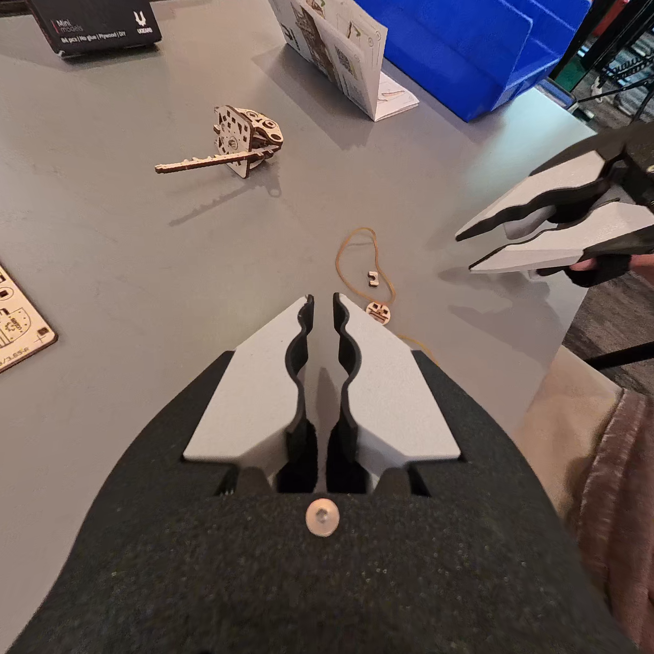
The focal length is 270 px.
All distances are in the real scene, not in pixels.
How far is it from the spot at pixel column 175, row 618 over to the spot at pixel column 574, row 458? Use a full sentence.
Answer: Between the spot at pixel column 175, row 618 and the spot at pixel column 574, row 458, the distance is 32.4 cm.
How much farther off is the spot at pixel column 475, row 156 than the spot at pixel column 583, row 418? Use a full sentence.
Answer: Relative to the spot at pixel column 583, row 418, the spot at pixel column 475, row 156 is further back by 8.2 cm.
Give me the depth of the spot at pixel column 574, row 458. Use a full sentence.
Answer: The spot at pixel column 574, row 458 appears at a camera distance of 24.3 cm.
